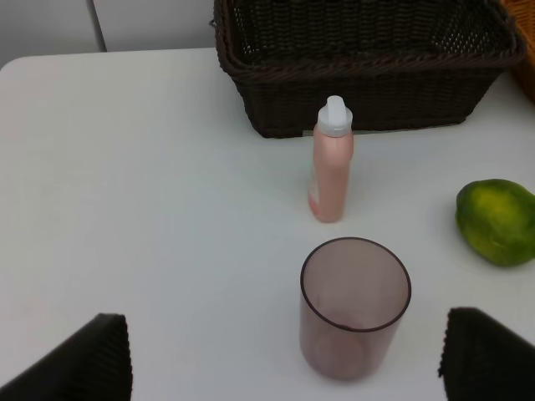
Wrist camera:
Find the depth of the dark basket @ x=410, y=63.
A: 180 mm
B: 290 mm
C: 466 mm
C
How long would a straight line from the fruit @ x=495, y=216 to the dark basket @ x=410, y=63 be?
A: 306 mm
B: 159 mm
B
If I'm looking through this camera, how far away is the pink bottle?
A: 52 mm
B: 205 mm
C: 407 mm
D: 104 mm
C
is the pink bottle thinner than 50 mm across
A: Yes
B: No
A
